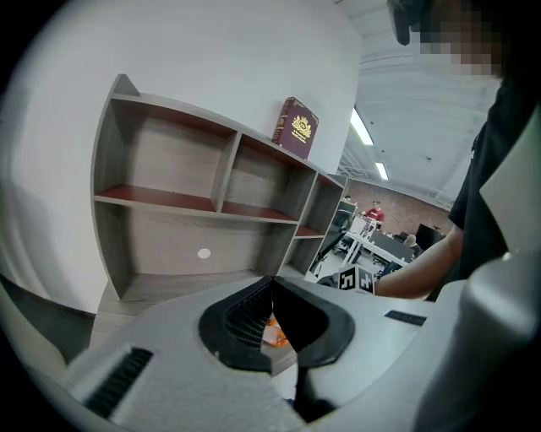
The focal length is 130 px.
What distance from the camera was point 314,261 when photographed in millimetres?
1114

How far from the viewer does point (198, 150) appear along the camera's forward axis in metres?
0.34

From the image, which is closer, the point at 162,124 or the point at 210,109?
the point at 162,124

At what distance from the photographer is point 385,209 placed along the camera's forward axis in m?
3.25

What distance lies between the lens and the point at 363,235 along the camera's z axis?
2.23 meters

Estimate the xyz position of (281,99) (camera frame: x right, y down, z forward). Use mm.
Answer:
(44, -438, 395)

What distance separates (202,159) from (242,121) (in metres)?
0.18

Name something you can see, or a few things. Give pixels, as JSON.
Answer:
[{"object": "pack", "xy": [275, 337]}]

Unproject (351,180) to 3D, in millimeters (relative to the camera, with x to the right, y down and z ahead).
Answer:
(3042, -1254, 4227)

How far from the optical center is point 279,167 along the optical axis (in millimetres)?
508

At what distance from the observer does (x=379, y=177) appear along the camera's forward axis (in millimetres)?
3378

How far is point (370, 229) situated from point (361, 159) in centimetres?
214.2

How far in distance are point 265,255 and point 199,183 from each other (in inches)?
17.94

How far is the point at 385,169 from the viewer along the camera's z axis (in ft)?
8.39

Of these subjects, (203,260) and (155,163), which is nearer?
(155,163)

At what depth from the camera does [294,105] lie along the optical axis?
0.38 m

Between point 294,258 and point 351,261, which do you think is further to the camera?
point 351,261

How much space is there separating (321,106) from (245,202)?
596 mm
